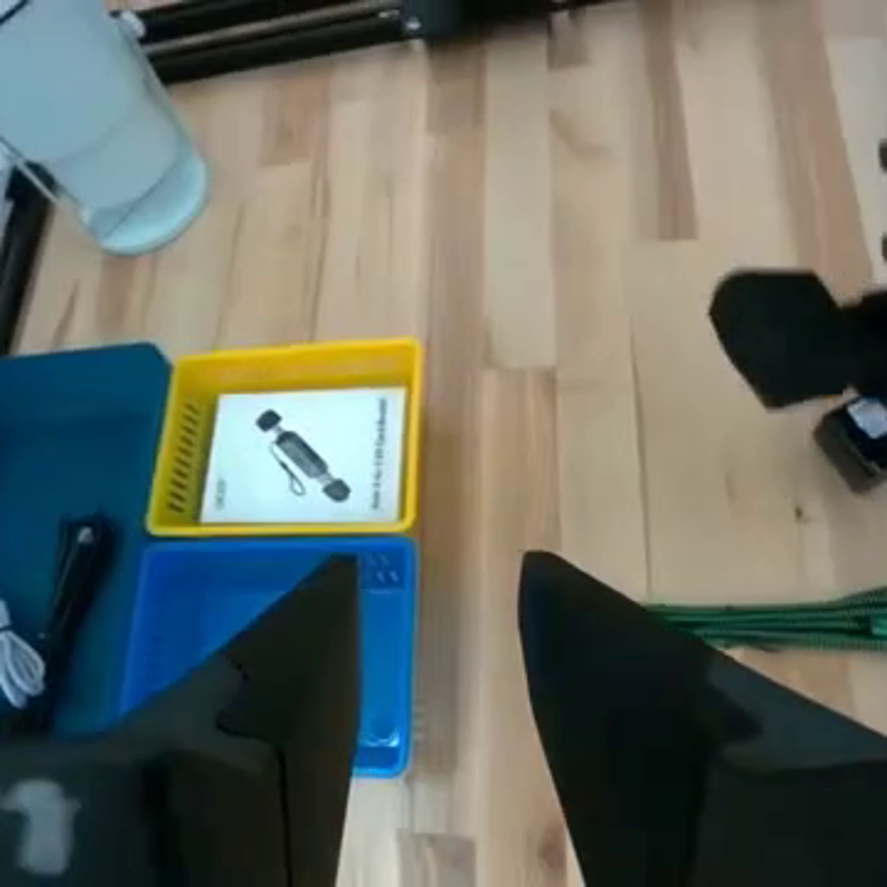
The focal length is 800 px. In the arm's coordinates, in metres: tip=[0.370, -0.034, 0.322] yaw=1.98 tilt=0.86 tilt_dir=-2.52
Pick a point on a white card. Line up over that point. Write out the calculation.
White card: pixel (301, 457)
Spot straight below the gripper: (556, 788)
Gap right in the image ≈ -0.123 m
Gap up in the image ≈ 0.176 m
Image right, in the arm's axes = (cos(yaw), sin(yaw)) = (cos(1.98), sin(1.98)) = (-0.398, 0.917)
Image up, in the arm's axes = (-sin(yaw), cos(yaw)) = (-0.917, -0.398)
Move = gap right × image right + gap up × image up = -0.123 × (-0.398, 0.917) + 0.176 × (-0.917, -0.398) = (-0.112, -0.183) m
Target = tip + move = (0.370, -0.034) + (-0.112, -0.183) = (0.258, -0.217) m
Distance to move = √((-0.112)² + (-0.183)²) = 0.215 m
Lined up to begin with (within 0.02 m)? 0.215 ≥ 0.02, so no
